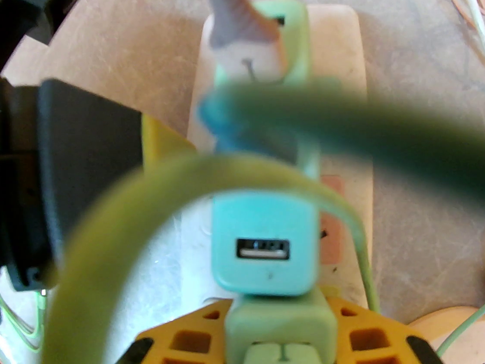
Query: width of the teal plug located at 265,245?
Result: 28 millimetres.
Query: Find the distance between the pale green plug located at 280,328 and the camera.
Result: 59 millimetres.
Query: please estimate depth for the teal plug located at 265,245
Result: 74 millimetres.
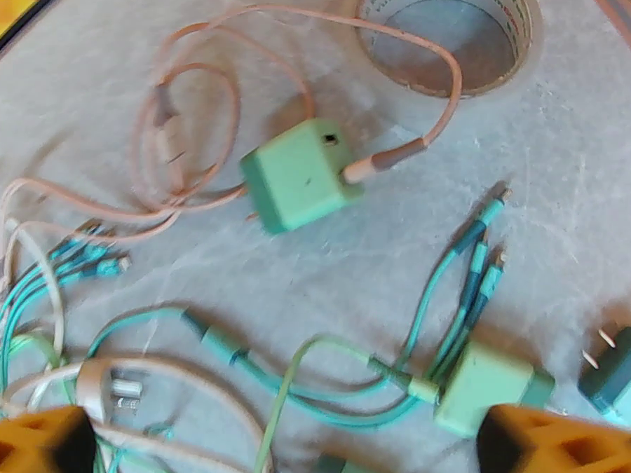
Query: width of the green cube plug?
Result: 49 millimetres.
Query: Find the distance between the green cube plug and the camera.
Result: 201 millimetres.
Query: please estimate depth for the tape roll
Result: 224 millimetres.
